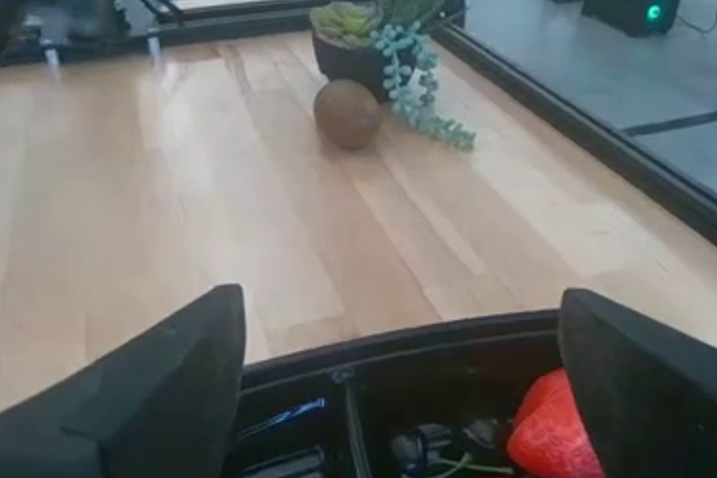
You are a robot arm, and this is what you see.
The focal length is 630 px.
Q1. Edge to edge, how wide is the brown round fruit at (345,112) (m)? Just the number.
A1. 0.058

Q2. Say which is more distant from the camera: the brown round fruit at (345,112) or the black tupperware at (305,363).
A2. brown round fruit

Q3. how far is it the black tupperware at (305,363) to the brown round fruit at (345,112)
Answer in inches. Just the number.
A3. 10.9

